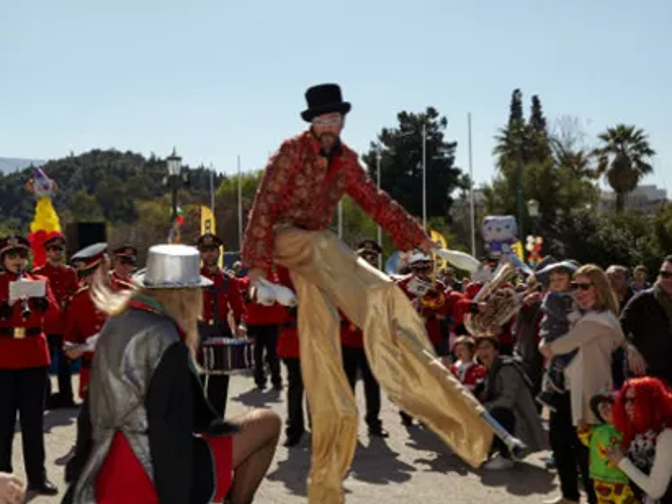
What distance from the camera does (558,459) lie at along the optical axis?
6.69 m

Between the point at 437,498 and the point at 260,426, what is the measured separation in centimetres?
336

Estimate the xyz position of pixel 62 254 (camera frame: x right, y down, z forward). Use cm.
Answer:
(-360, 3, 1100)

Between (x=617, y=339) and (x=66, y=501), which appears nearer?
(x=66, y=501)

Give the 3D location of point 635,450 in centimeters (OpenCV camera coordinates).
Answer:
(187, 126, 566)

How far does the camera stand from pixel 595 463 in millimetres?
6051

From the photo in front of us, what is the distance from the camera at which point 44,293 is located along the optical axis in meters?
7.11

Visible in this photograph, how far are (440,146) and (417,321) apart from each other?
50.3m

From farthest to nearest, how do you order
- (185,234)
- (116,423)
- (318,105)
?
(185,234) → (318,105) → (116,423)

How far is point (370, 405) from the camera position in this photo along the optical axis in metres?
9.50

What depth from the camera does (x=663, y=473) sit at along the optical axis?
5.40 metres

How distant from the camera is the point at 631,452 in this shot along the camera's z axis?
18.6 ft

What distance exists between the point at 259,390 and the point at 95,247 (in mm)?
4521

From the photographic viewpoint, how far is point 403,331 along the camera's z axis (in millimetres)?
5105

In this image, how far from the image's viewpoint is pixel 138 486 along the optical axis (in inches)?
130

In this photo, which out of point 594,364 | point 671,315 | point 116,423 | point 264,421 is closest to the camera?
point 116,423

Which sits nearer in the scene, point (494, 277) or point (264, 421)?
point (264, 421)

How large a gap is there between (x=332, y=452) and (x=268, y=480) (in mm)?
2202

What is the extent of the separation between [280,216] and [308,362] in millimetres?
910

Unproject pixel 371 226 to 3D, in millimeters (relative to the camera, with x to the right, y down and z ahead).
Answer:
(2087, -1509, 52260)

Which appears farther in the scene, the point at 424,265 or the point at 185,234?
the point at 185,234

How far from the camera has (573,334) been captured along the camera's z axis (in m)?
6.47

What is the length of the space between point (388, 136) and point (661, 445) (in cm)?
4986
